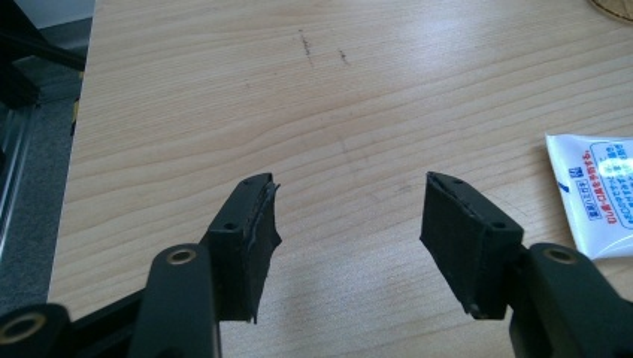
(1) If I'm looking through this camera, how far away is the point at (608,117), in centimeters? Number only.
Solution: 16.9
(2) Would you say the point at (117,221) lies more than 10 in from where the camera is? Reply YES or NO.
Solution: NO.
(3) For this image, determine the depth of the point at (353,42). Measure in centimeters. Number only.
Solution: 21.6
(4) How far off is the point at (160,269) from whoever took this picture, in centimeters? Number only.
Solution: 6.4
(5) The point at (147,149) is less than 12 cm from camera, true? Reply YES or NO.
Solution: NO.
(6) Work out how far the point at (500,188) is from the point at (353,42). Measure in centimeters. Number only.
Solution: 13.1
